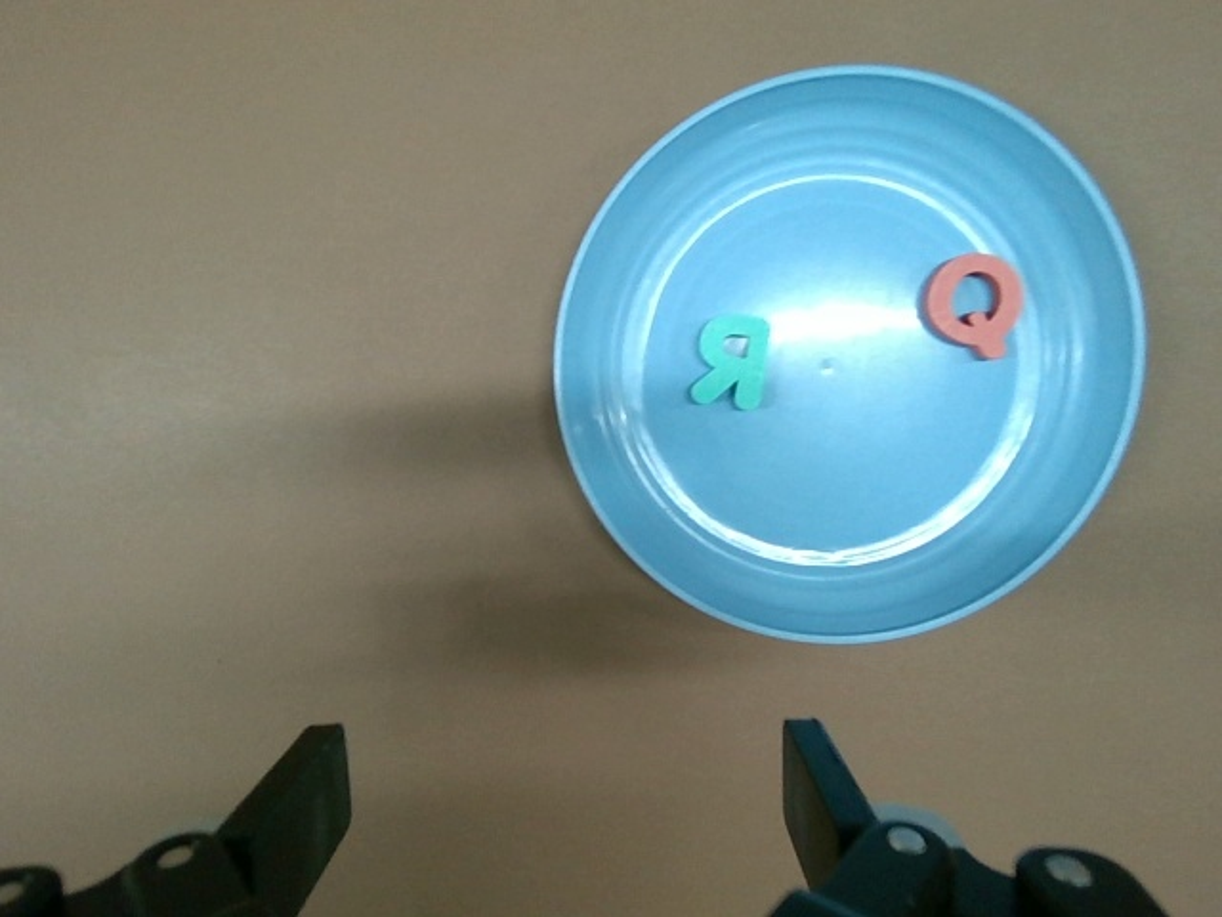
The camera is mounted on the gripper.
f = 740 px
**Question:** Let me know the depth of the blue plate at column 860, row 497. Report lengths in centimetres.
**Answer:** 27.6

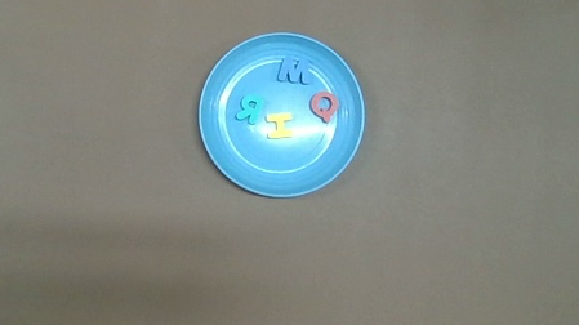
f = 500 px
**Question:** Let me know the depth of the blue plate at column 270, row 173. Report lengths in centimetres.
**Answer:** 60.4

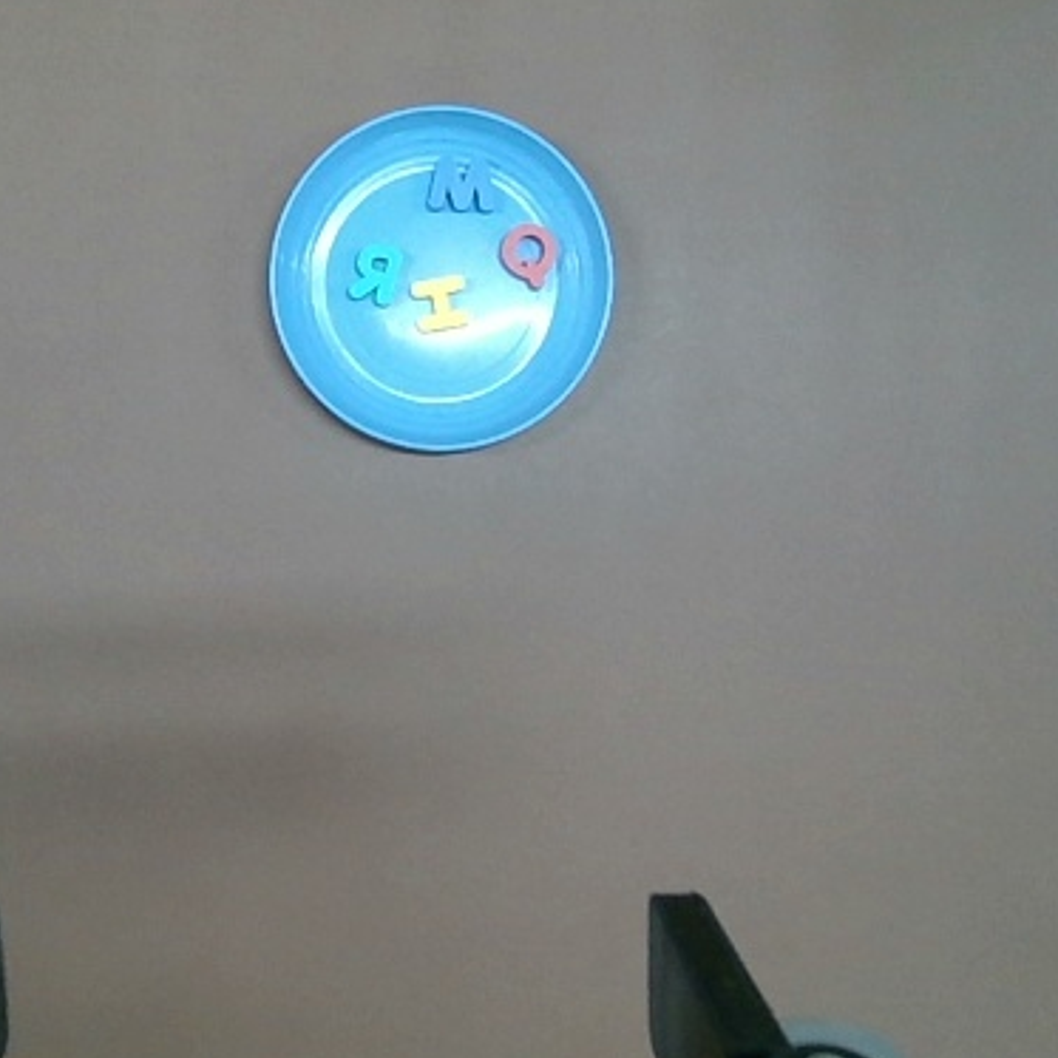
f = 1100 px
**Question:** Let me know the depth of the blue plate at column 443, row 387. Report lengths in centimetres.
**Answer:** 65.0

